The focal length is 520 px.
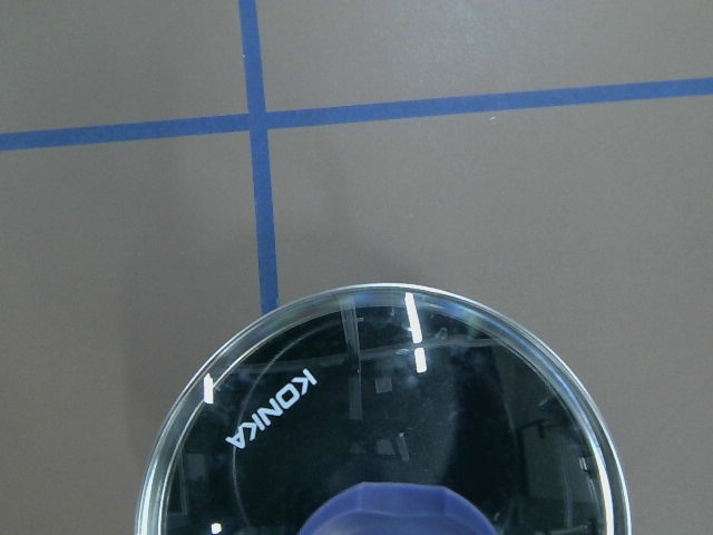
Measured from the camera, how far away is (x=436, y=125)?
0.296 m

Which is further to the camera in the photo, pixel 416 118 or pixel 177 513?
pixel 416 118

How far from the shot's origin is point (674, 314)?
0.950ft

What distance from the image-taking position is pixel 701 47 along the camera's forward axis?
30.3 centimetres

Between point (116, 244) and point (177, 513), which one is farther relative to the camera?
point (116, 244)

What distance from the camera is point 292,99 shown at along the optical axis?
29.6 centimetres

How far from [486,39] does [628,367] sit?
0.203 m

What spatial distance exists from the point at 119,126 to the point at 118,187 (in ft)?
0.116

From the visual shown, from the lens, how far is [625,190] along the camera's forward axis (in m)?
0.295

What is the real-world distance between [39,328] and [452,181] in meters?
0.242

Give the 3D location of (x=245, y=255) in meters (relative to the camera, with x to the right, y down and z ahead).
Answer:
(-0.062, -0.008, 0.288)

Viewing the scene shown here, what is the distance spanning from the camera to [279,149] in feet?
0.961

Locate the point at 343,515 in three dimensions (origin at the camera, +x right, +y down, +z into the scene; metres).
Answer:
(-0.004, 0.073, 0.154)

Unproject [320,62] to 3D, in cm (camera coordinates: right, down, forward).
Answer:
(-2.1, -11.9, 29.8)

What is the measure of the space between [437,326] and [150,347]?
0.158 metres

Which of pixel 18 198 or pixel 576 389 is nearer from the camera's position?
pixel 576 389

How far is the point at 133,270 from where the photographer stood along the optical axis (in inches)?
11.24

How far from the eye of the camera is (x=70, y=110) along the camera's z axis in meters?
0.293

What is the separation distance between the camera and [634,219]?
294 millimetres

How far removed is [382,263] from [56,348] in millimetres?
184

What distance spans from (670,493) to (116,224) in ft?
1.111
